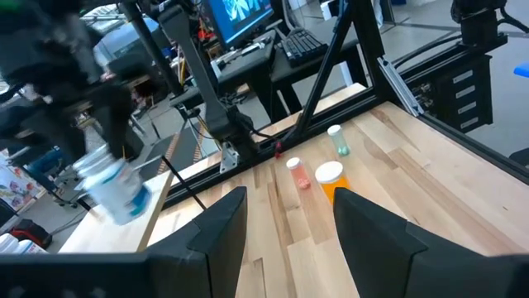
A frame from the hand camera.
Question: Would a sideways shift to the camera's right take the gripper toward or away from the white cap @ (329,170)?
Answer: toward

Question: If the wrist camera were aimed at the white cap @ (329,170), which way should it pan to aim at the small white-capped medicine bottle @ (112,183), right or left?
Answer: left

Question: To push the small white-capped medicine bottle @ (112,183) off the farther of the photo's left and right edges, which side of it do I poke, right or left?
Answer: left

